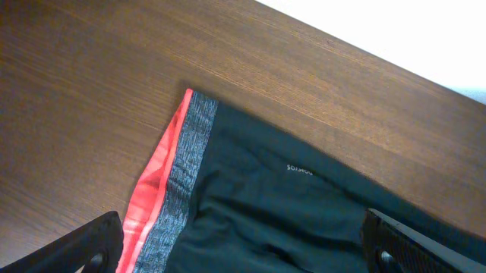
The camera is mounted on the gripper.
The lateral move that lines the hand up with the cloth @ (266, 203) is three centimetres right.
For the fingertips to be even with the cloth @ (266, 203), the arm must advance nineteen centimetres.
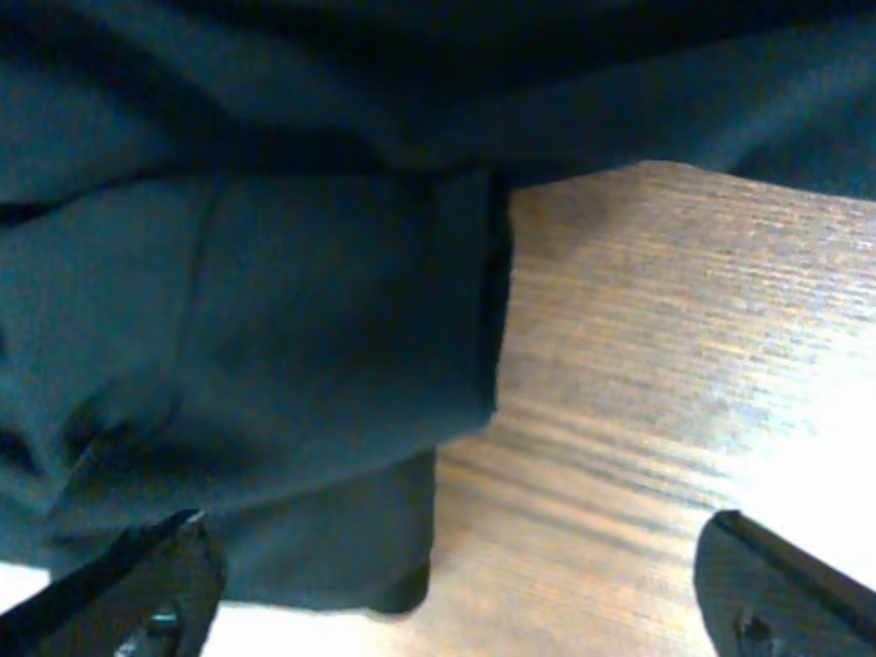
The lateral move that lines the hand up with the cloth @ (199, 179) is six centimetres left.
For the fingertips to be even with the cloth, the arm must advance eight centimetres.
